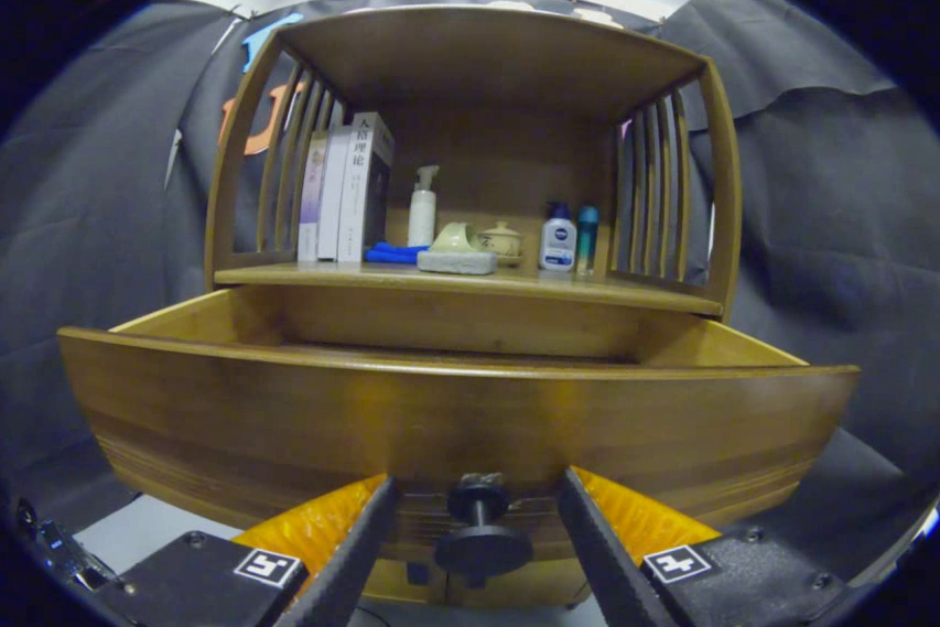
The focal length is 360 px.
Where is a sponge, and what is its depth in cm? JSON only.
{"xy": [435, 261], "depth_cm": 31.9}
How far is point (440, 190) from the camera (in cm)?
57.9
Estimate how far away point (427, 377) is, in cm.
12.3
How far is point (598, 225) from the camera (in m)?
0.604
